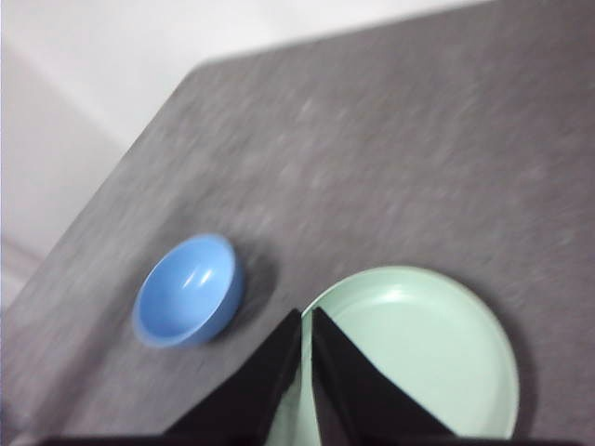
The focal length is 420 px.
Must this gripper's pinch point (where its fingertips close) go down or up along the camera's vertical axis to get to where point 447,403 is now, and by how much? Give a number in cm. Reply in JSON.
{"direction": "down", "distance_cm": 11.2}

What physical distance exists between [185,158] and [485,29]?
51.5 cm

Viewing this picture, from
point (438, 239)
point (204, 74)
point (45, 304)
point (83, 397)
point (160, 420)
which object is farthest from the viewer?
point (204, 74)

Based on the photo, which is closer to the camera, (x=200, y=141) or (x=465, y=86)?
(x=465, y=86)

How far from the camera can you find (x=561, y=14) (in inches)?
20.45

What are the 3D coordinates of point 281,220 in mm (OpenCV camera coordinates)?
(-31, -1, 539)

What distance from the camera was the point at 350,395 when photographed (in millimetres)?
77

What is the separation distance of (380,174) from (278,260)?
0.161 metres

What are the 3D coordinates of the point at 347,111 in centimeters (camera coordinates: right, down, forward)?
(6.1, -16.1, 61.0)

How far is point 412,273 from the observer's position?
1.255ft

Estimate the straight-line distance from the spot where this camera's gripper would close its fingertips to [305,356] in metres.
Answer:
0.280

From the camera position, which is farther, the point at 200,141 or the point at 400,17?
the point at 200,141

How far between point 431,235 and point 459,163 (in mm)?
95

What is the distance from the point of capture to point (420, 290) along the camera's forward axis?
379 millimetres

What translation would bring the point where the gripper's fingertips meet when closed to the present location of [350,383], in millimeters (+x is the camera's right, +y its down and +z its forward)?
(8, 1, -43)

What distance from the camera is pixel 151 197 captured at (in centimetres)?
72.7

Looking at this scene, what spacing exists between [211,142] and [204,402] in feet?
2.310

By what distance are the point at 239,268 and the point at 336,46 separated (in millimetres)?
457

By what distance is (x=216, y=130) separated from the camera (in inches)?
29.85

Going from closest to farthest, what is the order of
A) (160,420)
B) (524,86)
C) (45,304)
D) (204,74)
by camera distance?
(160,420)
(524,86)
(45,304)
(204,74)

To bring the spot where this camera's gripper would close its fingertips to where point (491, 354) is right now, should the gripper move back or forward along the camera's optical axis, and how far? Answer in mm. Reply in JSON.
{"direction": "forward", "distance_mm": 199}

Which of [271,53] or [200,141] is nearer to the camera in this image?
[200,141]

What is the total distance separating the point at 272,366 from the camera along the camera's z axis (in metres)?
0.087

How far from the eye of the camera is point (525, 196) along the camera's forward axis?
0.400 metres

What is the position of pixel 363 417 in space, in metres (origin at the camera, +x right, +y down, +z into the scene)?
(0.010, 0.033, 0.070)

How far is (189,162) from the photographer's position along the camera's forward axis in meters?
0.738

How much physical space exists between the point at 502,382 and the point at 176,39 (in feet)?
2.999
